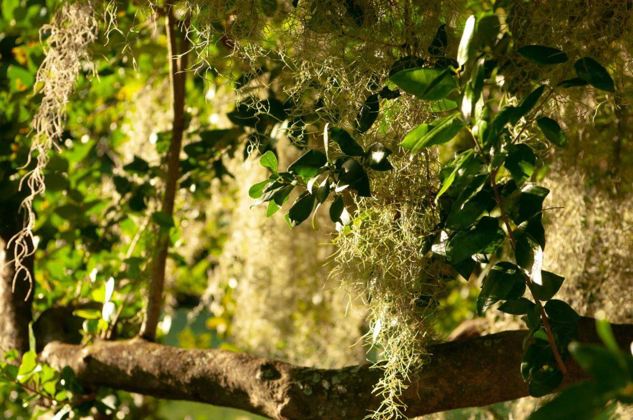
[request] Which sits further from the lens, the spot at (359, 7) or the spot at (429, 88)?
[reply] Checking the spot at (429, 88) against the spot at (359, 7), the farther from the camera turns out to be the spot at (359, 7).
[request] Check whether the distance from the camera to the green leaf at pixel (426, 82) is below 230 cm.
[reply] Yes.
[request] Depth estimate for the spot at (334, 138), please. Answer in centimetres.
[reply] Seen from the camera, the spot at (334, 138) lies at a depth of 103.0 cm.
